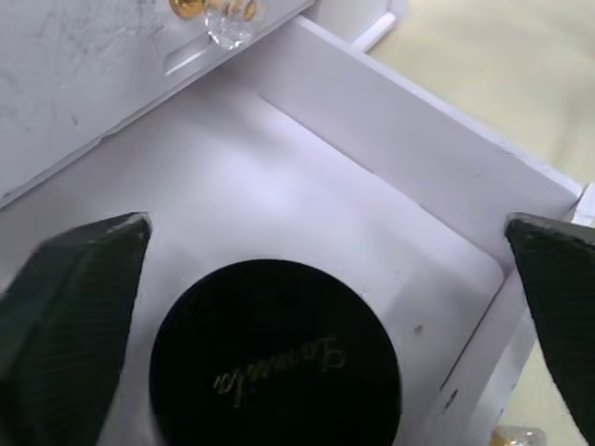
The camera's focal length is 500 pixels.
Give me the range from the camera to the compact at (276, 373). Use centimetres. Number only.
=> 10
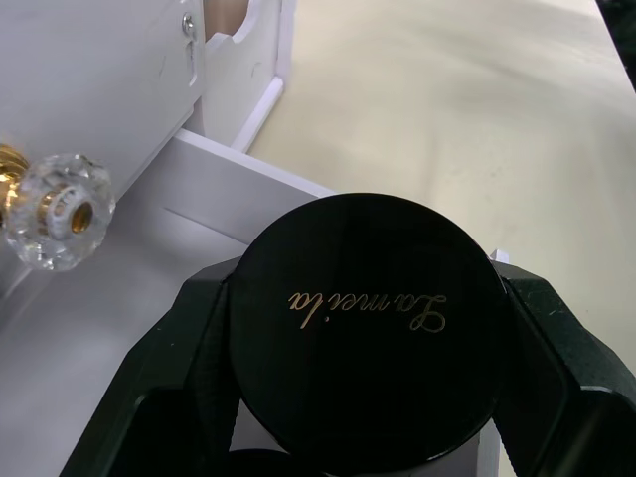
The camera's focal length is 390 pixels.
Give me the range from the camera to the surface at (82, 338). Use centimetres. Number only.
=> 12
